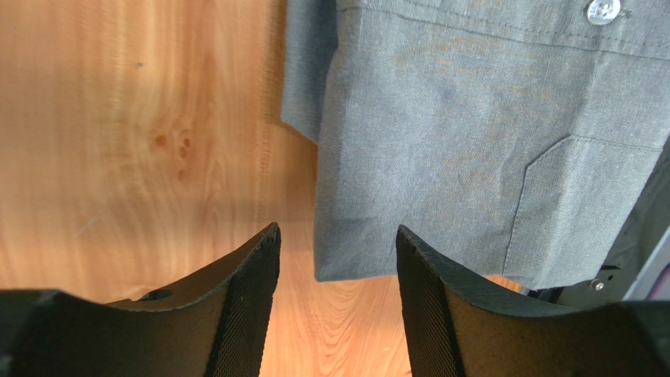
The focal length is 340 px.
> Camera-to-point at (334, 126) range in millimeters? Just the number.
142
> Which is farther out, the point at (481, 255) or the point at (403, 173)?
point at (481, 255)
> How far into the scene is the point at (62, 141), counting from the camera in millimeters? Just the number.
148
